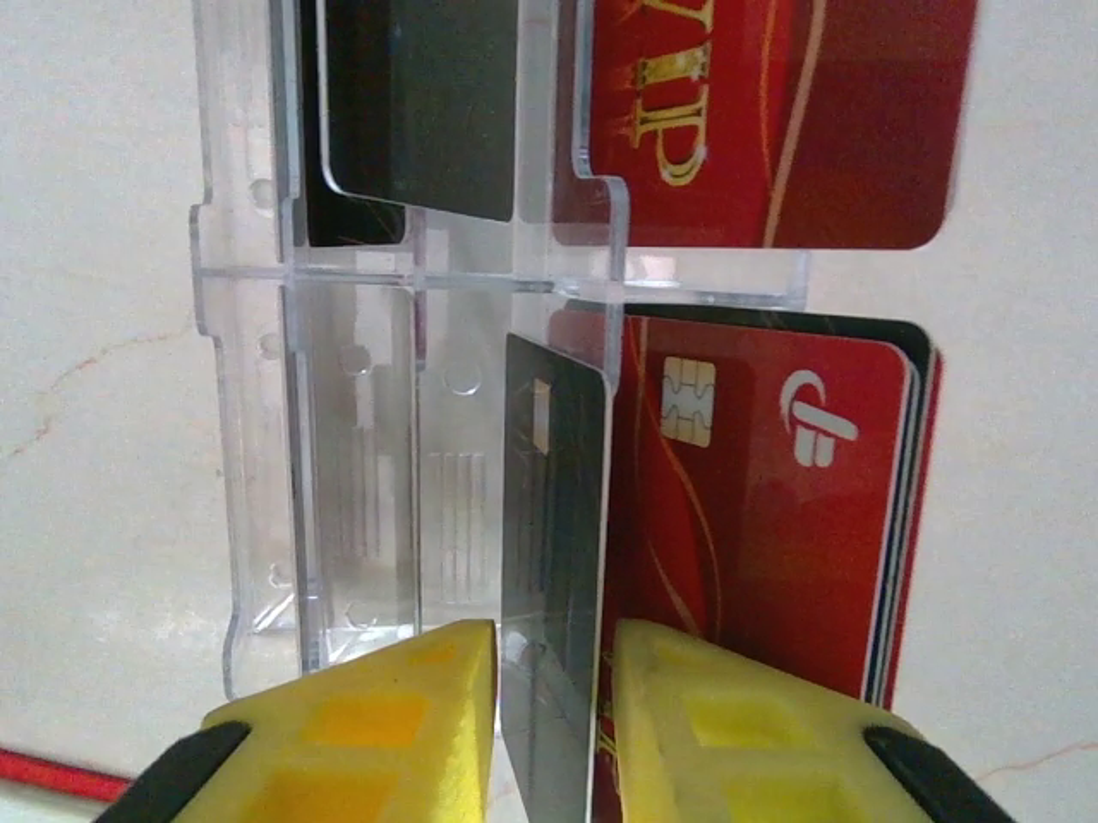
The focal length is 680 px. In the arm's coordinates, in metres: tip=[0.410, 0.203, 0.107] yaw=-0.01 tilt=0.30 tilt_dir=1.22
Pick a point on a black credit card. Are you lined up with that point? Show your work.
Black credit card: pixel (555, 429)
Where the gripper would land: (555, 652)
Error right in the image ≈ 0.001 m
Error up in the image ≈ 0.030 m
Image right, in the arm's axes = (cos(yaw), sin(yaw)) = (cos(-0.01), sin(-0.01)) = (1.000, -0.010)
Image up, in the arm's axes = (-sin(yaw), cos(yaw)) = (0.010, 1.000)
Move = error right × image right + error up × image up = 0.001 × (1.000, -0.010) + 0.030 × (0.010, 1.000) = (0.001, 0.030) m
Target = tip + move = (0.410, 0.203) + (0.001, 0.030) = (0.411, 0.233) m
Distance to move = √(0.001² + 0.030²) = 0.030 m
Lined up (within 0.02 m)? 0.030 ≥ 0.02, so no
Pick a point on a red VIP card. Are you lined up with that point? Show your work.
Red VIP card: pixel (791, 124)
Where the gripper would land: (555, 652)
Error right in the image ≈ 0.025 m
Error up in the image ≈ 0.068 m
Image right, in the arm's axes = (cos(yaw), sin(yaw)) = (cos(-0.01), sin(-0.01)) = (1.000, -0.010)
Image up, in the arm's axes = (-sin(yaw), cos(yaw)) = (0.010, 1.000)
Move = error right × image right + error up × image up = 0.025 × (1.000, -0.010) + 0.068 × (0.010, 1.000) = (0.026, 0.068) m
Target = tip + move = (0.410, 0.203) + (0.026, 0.068) = (0.436, 0.271) m
Distance to move = √(0.026² + 0.068²) = 0.073 m
Lined up (within 0.02 m)? 0.073 ≥ 0.02, so no
